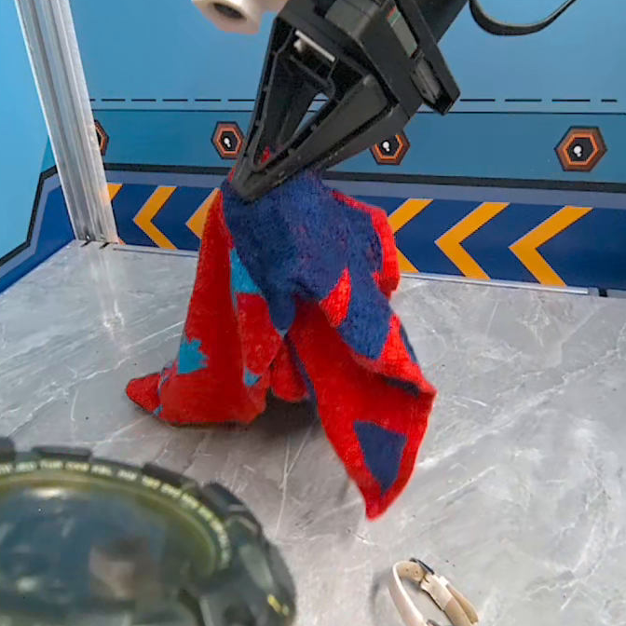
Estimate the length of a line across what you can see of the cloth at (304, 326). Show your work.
Actual span ≈ 15.8 cm
Opposite edges: (196, 276), (433, 387)
Span in the image = √((433 − 196)² + (387 − 276)²) = 262 px
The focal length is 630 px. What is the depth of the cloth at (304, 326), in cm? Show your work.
Distance = focal length × actual span / span in the image = 630 × 15.8 / 262 = 38.0 cm
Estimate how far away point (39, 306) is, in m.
0.69
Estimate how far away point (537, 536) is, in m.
0.39
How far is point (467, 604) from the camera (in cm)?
34.5
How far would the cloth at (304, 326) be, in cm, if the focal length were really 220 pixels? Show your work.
Distance = focal length × actual span / span in the image = 220 × 15.8 / 262 = 13.3 cm
